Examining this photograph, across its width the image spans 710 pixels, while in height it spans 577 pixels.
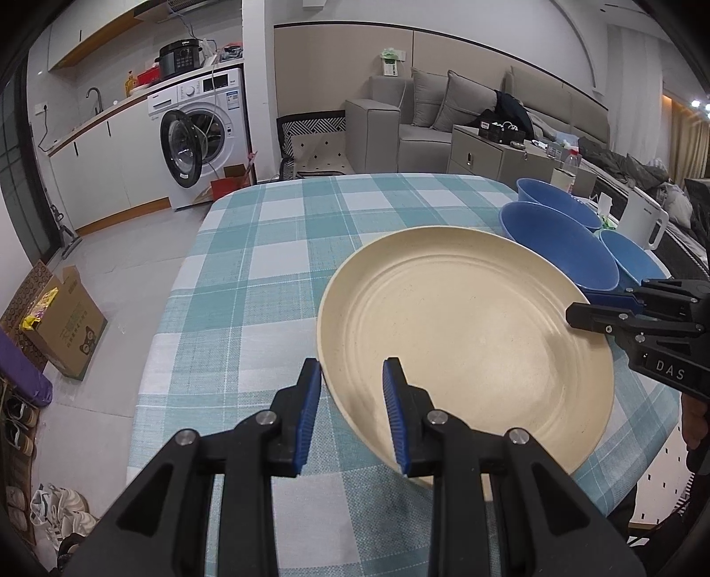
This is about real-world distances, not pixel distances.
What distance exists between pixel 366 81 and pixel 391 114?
81.9cm

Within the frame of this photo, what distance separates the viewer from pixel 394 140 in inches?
50.91

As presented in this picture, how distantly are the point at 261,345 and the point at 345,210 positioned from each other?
0.926 ft

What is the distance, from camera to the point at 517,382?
0.148m

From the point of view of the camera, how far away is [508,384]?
0.148 meters

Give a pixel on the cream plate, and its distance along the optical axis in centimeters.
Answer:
(466, 329), 17.4 centimeters

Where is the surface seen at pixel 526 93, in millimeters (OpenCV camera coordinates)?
(1559, -1804, 1553)

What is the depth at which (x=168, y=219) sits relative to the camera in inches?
56.20

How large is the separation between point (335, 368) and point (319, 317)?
0.028m

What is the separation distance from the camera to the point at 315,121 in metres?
1.778

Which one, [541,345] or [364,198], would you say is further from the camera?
[364,198]

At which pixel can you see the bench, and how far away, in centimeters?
[249,266], 33.3 centimeters

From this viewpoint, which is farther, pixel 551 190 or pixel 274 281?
pixel 551 190

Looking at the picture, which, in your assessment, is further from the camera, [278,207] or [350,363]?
[278,207]

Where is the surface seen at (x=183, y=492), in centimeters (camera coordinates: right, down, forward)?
(-4.0, 4.7, 4.2)

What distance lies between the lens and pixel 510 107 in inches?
50.66

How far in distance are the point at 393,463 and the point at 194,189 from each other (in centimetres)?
182.1

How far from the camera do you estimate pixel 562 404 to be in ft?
0.423

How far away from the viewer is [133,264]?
110.4cm
